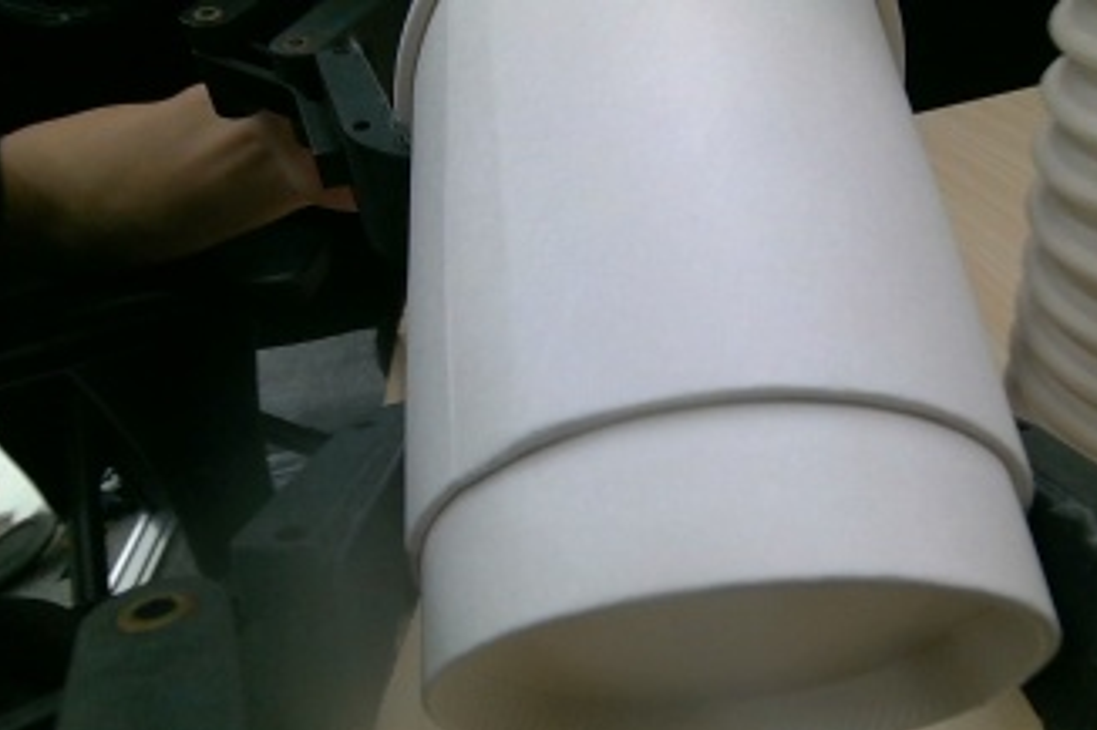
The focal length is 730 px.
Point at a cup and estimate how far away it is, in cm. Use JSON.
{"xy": [694, 368], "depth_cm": 5.9}
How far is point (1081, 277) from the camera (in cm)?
13.8
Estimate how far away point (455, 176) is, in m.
0.08
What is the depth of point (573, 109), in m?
0.07
